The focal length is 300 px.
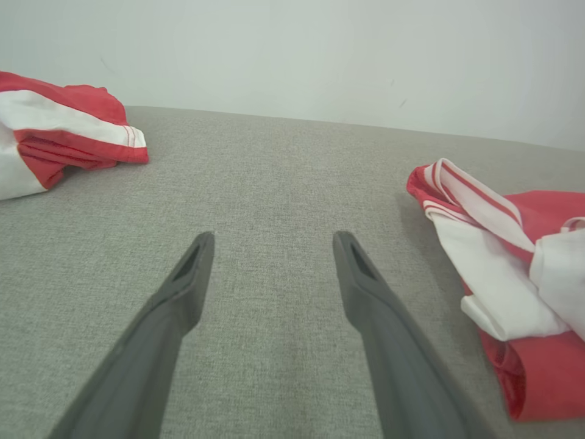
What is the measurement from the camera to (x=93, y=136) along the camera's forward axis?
0.788 ft

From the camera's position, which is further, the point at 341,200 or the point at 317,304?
the point at 341,200

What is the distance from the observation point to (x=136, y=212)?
0.23 metres

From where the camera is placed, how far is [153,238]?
20.8 centimetres

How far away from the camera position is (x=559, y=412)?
151 mm

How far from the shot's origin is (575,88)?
612 millimetres

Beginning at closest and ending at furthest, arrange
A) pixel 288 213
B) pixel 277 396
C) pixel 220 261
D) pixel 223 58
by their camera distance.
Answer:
pixel 277 396, pixel 220 261, pixel 288 213, pixel 223 58

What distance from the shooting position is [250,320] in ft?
0.56

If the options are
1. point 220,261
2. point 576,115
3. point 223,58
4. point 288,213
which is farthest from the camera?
point 576,115

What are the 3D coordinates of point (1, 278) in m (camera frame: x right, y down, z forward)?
(-0.189, 0.038, 0.170)

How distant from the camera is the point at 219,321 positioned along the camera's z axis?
0.556ft

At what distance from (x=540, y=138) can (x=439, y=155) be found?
1.562 feet

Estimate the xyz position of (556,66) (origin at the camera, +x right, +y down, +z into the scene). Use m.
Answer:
(0.509, -0.295, 0.589)

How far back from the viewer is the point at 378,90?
1.972ft

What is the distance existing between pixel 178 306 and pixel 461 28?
68.4 centimetres

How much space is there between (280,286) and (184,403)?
86mm

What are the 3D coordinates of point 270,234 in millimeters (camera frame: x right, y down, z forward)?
(-17, 11, 223)

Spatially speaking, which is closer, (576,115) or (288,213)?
(288,213)

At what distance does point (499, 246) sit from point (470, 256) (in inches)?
0.74

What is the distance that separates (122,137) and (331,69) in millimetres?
441

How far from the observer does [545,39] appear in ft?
1.84

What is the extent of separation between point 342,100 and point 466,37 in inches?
9.47

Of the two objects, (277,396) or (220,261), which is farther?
(220,261)
